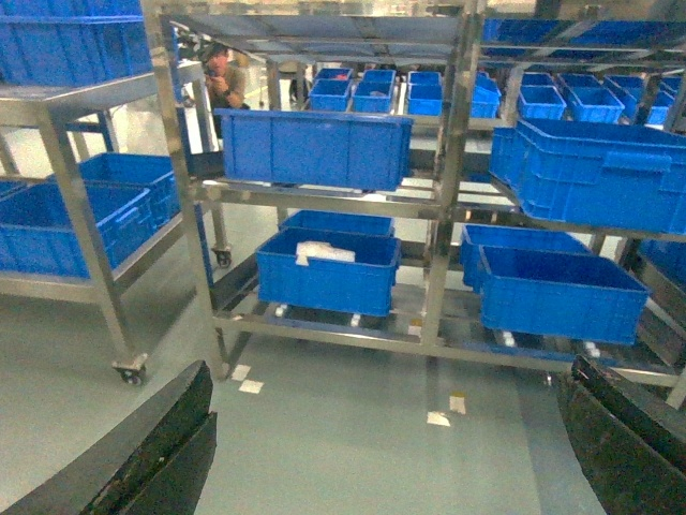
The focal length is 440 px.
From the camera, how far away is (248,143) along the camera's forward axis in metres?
1.063

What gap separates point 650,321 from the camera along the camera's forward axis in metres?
1.298

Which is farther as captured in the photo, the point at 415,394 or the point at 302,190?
the point at 415,394

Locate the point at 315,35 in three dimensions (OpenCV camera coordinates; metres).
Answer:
(-0.093, -0.595, 1.095)

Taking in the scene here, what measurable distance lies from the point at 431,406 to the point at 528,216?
2.390ft

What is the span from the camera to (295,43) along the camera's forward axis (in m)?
1.206

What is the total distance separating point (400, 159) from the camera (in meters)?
1.020

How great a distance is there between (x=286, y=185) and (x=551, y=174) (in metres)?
0.609

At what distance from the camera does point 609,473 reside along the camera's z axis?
0.087m

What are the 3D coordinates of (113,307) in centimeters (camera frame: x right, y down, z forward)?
(-68.4, 10.8, 123.6)

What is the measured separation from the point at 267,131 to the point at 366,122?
241 millimetres

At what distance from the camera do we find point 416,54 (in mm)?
1266

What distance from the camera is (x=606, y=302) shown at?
1166mm

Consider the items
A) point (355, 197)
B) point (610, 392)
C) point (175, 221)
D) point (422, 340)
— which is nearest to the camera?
point (610, 392)

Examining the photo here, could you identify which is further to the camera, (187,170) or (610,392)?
(187,170)

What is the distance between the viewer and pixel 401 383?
4.693ft

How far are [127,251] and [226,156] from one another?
0.515m

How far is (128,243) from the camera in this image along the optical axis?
134.2cm

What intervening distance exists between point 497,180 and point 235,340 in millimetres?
1088

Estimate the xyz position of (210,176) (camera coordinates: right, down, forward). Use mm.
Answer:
(-366, -241, 1119)

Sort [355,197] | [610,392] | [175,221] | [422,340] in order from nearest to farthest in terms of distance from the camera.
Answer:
1. [610,392]
2. [355,197]
3. [422,340]
4. [175,221]

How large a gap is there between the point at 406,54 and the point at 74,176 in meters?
0.958

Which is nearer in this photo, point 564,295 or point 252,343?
point 564,295
